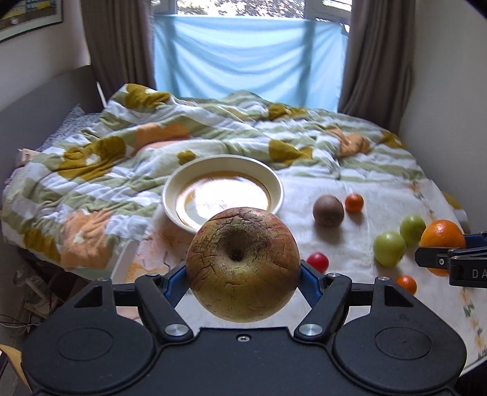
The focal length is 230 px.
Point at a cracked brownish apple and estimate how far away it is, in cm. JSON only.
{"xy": [243, 264], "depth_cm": 11.0}
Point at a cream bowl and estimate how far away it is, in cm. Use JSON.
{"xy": [275, 180], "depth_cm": 37.8}
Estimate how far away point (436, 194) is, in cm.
40.6
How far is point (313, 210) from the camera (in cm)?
34.2
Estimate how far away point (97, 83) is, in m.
1.15
